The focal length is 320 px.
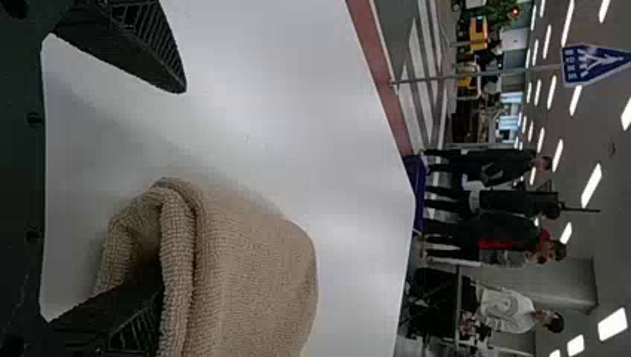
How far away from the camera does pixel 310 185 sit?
1.242ft

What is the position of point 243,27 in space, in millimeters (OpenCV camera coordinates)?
(-61, -125, 268)

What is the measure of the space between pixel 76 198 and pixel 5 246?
0.325 ft

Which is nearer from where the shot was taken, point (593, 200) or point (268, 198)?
point (268, 198)

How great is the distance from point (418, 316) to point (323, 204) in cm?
414.0

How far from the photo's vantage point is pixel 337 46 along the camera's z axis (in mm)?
423

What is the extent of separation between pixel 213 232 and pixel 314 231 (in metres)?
0.224

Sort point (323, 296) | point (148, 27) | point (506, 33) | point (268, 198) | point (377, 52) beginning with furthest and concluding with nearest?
point (506, 33)
point (377, 52)
point (323, 296)
point (268, 198)
point (148, 27)

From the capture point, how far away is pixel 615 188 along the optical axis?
4.307 m

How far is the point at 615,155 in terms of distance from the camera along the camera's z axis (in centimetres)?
434.8

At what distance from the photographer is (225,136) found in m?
0.256

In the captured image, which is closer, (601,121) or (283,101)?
(283,101)

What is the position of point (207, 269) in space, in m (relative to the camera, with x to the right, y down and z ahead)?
(-0.058, 0.050, 0.172)

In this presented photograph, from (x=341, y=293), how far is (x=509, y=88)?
7298 mm

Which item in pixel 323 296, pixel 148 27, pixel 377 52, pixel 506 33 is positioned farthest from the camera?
pixel 506 33

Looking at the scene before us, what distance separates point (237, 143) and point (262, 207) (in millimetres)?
68

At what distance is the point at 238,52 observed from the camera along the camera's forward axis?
0.265m

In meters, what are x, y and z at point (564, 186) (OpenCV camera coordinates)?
(4.545, 0.174, 5.824)

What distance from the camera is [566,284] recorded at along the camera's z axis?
4815 millimetres

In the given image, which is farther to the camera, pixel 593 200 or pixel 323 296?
pixel 593 200

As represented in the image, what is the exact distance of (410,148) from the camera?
4313mm

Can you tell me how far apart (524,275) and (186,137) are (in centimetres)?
619.5

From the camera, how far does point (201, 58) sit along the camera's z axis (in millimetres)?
231
